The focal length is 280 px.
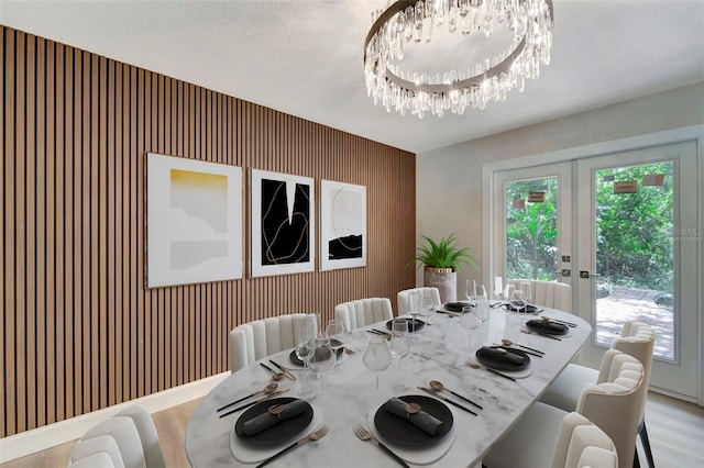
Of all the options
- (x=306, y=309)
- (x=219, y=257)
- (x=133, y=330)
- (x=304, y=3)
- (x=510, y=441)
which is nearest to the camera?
(x=510, y=441)

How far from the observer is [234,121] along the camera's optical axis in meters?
2.66

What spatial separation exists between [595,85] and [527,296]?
6.18ft

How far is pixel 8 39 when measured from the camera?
176cm

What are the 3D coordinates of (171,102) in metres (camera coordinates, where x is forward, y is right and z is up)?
(2.33, -1.48, 1.08)

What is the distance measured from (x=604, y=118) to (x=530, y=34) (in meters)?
2.08

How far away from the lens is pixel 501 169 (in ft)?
11.4

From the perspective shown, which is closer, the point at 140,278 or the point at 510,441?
the point at 510,441

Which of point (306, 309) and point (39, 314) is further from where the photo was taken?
point (306, 309)

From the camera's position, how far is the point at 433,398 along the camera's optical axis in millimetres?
1021

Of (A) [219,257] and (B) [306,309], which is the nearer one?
(A) [219,257]

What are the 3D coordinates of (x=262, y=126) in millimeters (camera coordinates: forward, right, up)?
(2828, -892, 1067)

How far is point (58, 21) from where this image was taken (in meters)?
1.69

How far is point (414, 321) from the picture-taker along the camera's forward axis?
1765 millimetres

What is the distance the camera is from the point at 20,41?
1787mm

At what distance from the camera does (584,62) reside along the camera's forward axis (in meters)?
2.05

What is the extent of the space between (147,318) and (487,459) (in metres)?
2.40

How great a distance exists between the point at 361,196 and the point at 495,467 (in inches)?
116

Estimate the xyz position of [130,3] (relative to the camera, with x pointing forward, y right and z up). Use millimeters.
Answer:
(1555, -1212, 1260)

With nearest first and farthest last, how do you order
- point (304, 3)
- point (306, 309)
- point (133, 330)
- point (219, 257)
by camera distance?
point (304, 3), point (133, 330), point (219, 257), point (306, 309)

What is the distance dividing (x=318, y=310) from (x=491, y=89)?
264 centimetres

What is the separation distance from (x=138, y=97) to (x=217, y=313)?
186cm

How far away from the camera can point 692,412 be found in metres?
2.20
